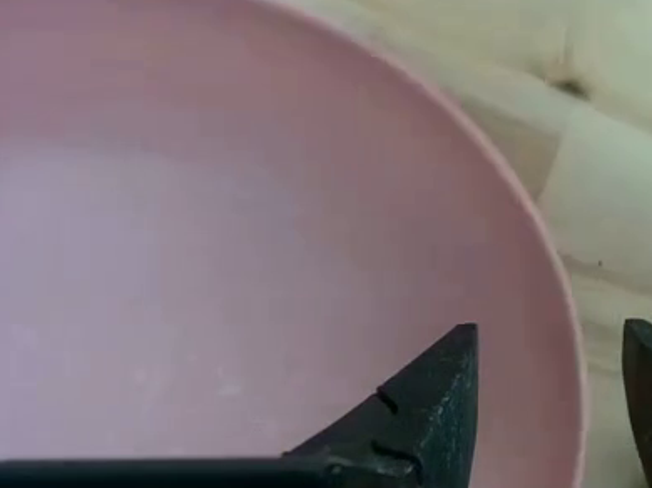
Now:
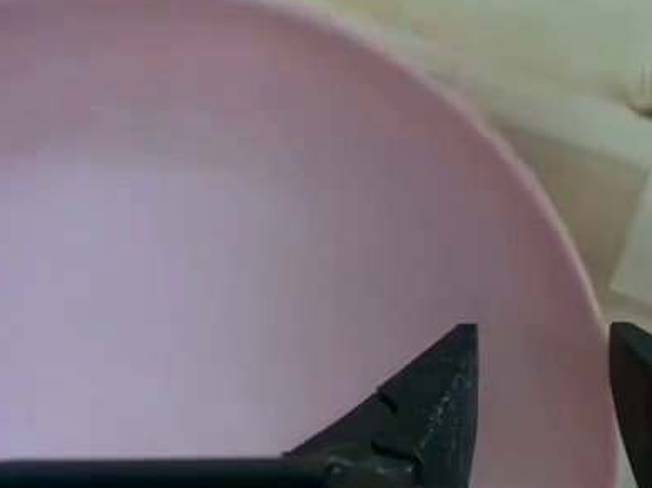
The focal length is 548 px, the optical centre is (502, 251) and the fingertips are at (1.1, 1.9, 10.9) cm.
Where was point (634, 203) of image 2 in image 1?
[548, 166]
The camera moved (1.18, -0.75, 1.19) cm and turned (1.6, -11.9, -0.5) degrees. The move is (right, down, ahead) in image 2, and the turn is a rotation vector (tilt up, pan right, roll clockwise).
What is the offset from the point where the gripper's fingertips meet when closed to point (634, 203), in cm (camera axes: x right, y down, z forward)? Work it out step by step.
In image 1: (548, 166)
Lens distortion: small
Corrected for the turn = (548, 166) rotated by (-1.6, 11.9, 0.5) degrees = (667, 179)
Disparity in x = 667 - 634 = 33 px
Pixels from centre = 667 - 502 = 165 px
Depth = (focal length · move right - pixels from centre · move ahead) / disparity = (548 · 1.18 - 165 · 1.19) / 33 = (646.64 - 196.35) / 33 = 450.29 / 33 = 13.6 cm
Right of the camera = (x - centre x) · depth / focal length = (634 - 502) · 13.6 / 548 = 3.3 cm
Down from the camera = (y - centre y) · depth / focal length = (203 - 251) · 13.6 / 548 = -1.2 cm
From the fingertips = (right, down, depth) - fingertips = (3.3, -1.2, 13.6) - (1.1, 1.9, 10.9) = (2.2, -3.1, 2.7) cm
Would closing now pinch that exact spot? no
